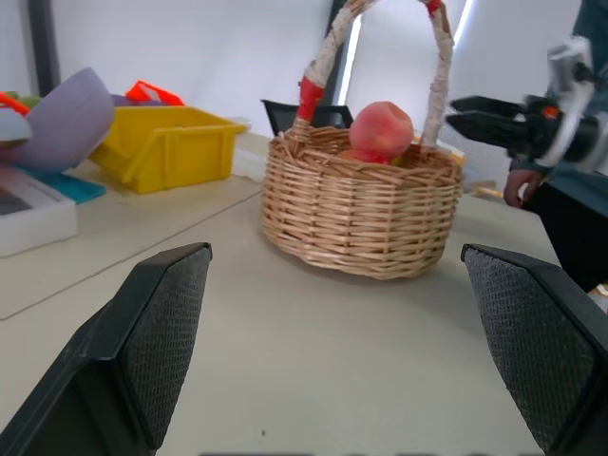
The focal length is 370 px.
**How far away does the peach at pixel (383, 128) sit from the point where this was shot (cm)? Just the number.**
38.1

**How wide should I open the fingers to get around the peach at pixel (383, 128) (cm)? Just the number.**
6.3

